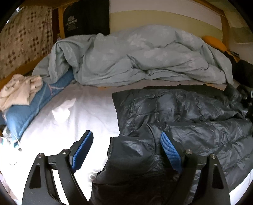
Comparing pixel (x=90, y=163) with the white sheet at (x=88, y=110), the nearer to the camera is pixel (x=90, y=163).
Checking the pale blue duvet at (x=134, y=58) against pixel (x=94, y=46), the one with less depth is the pale blue duvet at (x=134, y=58).
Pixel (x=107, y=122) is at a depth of 25.2 cm.
